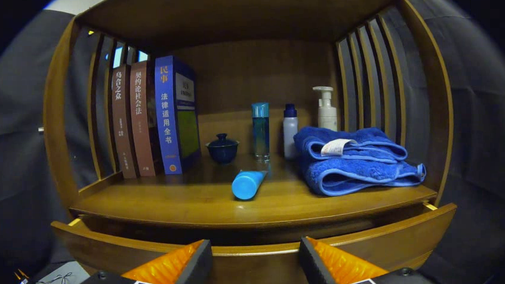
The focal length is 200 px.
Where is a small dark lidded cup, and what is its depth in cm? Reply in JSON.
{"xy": [223, 148], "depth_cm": 40.9}
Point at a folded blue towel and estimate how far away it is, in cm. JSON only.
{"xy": [356, 165], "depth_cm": 22.5}
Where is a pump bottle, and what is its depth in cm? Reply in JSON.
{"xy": [326, 109], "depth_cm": 40.9}
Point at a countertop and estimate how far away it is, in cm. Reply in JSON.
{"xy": [203, 201], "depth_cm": 23.6}
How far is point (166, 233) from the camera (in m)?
0.176
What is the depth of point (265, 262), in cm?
12.9
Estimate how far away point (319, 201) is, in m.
0.214
